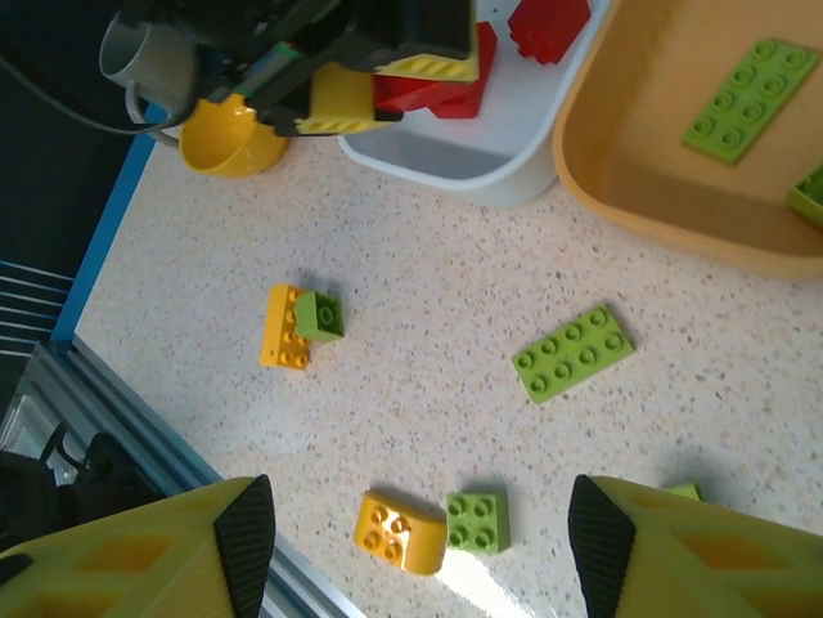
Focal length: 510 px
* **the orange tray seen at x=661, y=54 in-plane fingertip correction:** 14.4 centimetres to the right and 7.9 centimetres up.
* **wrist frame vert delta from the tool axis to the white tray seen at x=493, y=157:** 1.5 centimetres up.
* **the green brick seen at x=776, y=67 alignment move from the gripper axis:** 18.8 centimetres to the right and 7.2 centimetres up.
